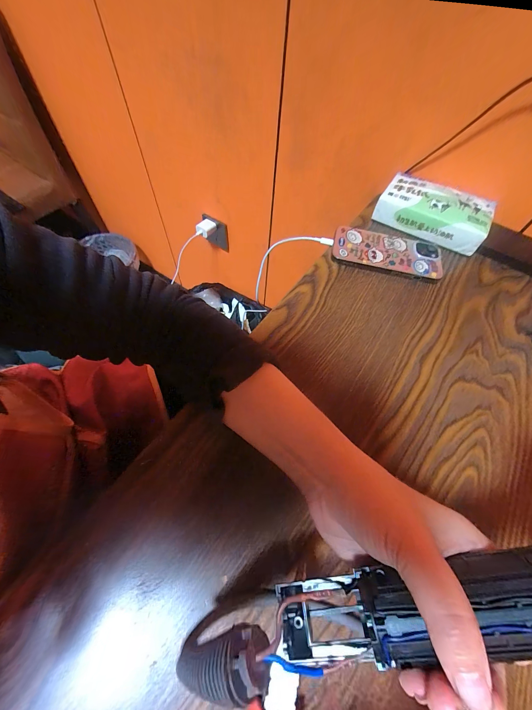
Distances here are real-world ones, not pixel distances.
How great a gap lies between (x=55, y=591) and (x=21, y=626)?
0.071 ft

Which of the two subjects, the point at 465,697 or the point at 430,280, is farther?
the point at 430,280

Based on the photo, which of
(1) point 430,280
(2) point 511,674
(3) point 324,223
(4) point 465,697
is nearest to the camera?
(4) point 465,697

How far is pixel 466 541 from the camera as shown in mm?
132

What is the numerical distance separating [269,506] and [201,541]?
0.185 ft

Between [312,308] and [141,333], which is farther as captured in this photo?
[312,308]

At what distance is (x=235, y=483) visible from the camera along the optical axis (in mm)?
217

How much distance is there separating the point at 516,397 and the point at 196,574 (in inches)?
13.04

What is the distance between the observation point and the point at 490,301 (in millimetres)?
319

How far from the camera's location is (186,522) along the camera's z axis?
203mm

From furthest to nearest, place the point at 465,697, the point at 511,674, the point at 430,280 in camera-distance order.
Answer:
the point at 430,280
the point at 511,674
the point at 465,697

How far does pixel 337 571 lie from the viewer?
18.8cm

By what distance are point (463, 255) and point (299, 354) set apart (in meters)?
0.281

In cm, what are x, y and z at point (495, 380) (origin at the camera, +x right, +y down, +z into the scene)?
(23.6, 2.6, 26.7)

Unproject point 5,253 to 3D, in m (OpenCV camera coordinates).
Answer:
(-0.172, -0.067, 0.171)

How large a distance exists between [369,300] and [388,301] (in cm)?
2.3

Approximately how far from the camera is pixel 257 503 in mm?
210

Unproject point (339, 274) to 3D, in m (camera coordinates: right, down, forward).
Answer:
(0.092, -0.100, 0.325)

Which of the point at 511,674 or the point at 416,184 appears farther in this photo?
the point at 416,184

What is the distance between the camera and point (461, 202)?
33.4 centimetres

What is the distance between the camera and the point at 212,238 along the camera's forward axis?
0.765m

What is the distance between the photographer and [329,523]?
153 millimetres

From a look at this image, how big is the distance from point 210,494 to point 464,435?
234 mm
